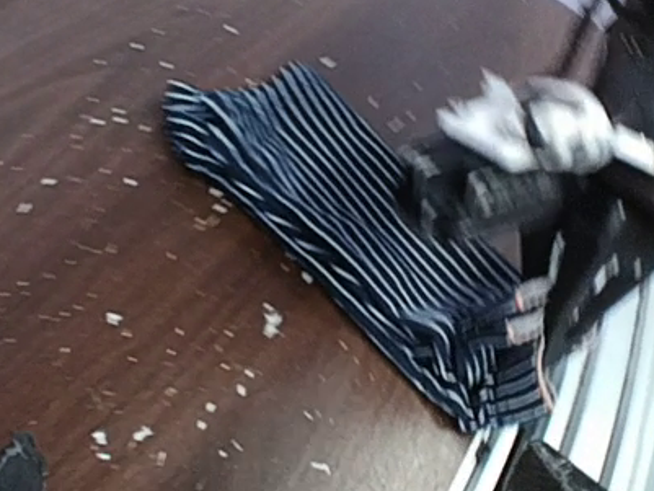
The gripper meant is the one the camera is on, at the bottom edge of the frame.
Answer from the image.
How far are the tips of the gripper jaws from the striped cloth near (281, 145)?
approximately 211 mm
